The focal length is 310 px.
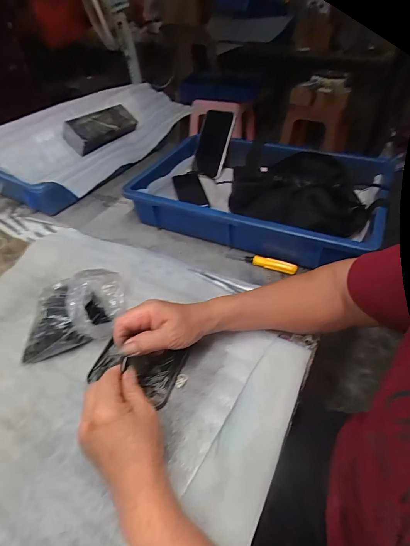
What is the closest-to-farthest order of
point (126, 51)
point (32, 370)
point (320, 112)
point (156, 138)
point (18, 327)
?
point (32, 370)
point (18, 327)
point (156, 138)
point (320, 112)
point (126, 51)

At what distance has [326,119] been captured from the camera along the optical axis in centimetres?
158.1

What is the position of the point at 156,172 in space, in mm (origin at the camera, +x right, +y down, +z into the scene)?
(-95, -195, 605)

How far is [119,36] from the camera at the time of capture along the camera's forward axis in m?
1.756

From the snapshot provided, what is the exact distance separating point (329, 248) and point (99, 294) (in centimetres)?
33.3

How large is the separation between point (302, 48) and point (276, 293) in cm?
172.4

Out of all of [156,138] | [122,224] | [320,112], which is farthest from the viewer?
[320,112]

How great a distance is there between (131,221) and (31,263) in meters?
0.197

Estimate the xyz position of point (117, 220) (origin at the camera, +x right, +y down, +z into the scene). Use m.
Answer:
(-0.172, -0.104, 0.612)

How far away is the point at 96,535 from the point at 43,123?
0.719m

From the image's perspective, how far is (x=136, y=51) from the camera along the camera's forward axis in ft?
6.517

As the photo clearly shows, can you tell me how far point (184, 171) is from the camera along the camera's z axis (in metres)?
0.682

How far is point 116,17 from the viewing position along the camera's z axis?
167.1cm

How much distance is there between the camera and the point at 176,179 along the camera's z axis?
2.006 feet

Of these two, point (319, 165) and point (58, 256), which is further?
point (319, 165)

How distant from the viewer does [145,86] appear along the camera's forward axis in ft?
2.738

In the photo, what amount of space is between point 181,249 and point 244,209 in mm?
134

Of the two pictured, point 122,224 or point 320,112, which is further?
point 320,112

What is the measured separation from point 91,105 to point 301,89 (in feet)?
3.862

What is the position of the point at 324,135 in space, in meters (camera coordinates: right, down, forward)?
(0.629, -0.725, 1.633)

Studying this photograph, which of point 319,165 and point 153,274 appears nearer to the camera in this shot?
point 153,274

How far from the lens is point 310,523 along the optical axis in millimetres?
535

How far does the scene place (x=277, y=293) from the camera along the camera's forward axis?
1.272 ft
